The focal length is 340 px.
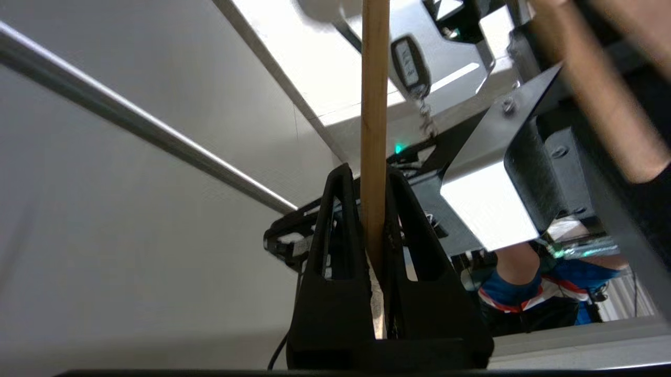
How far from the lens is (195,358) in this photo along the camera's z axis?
0.353 meters

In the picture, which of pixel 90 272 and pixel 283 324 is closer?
pixel 90 272

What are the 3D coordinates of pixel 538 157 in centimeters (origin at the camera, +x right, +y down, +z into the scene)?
(15.7, -2.6, 26.2)

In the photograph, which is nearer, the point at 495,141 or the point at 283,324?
the point at 495,141

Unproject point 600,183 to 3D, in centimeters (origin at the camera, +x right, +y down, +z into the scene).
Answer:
(16.6, -0.5, 21.1)

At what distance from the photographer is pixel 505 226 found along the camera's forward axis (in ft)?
1.025

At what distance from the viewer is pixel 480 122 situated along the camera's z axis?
0.874 ft

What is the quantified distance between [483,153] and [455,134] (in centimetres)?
3.3

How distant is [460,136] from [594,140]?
90 millimetres

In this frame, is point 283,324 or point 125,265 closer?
point 125,265

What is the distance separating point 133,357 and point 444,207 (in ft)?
0.986

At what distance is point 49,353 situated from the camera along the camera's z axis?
24.0 cm

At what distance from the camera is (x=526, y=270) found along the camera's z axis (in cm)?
106.2

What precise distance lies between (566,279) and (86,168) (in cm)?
140.9

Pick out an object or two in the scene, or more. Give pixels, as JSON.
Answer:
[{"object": "light wooden chopstick", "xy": [375, 104]}]

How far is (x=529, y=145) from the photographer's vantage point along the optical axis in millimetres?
252

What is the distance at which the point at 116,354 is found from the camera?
0.281 meters

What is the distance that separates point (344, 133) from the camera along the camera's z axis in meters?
1.209
